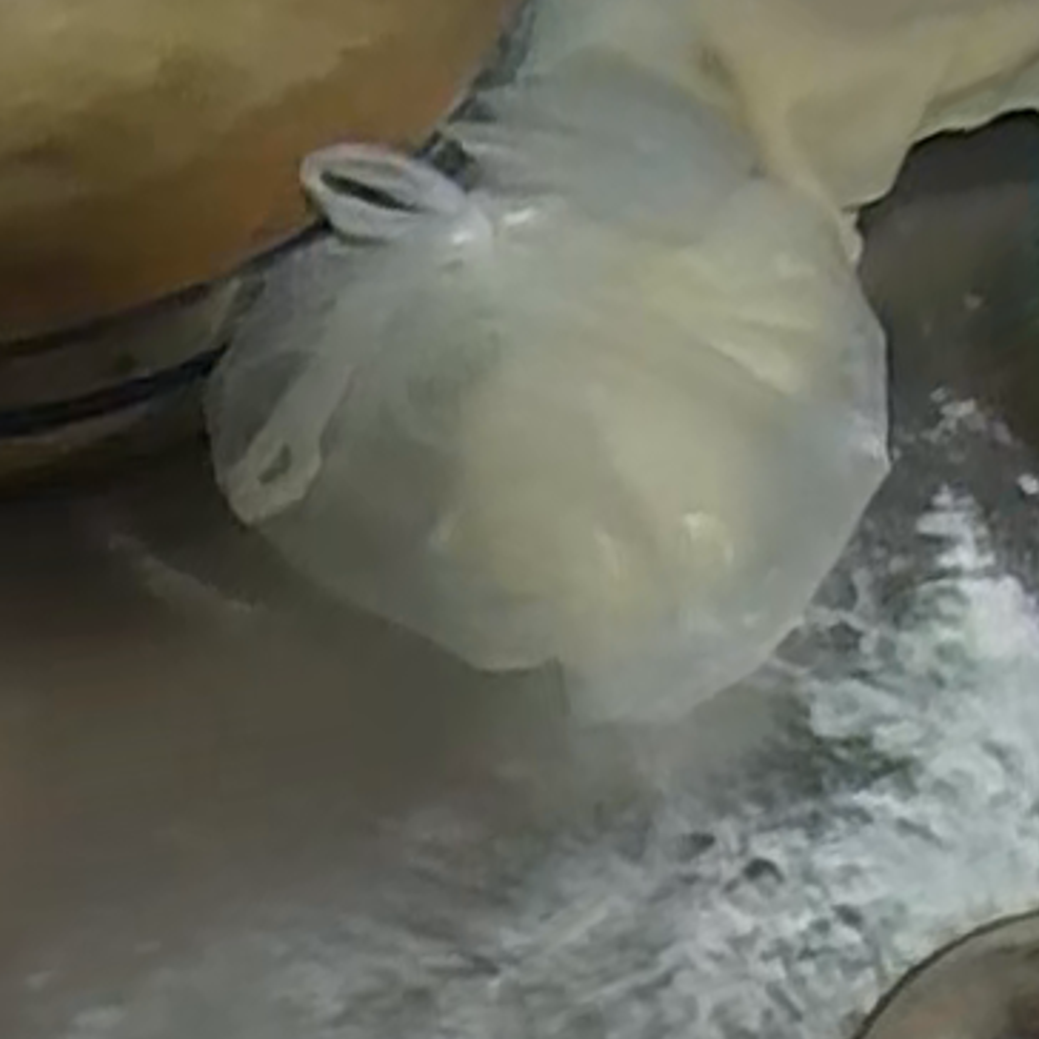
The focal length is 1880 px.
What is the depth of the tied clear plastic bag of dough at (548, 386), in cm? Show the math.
Opposite edges: (300, 174), (889, 469)
Physical size ≈ 20.9 cm
Size in pixels = √((889 − 300)² + (469 − 174)²) = 659 px
Distance from the camera = focal length × physical size ÷ size in pixels = 1880 × 20.9 ÷ 659 = 59.6 cm
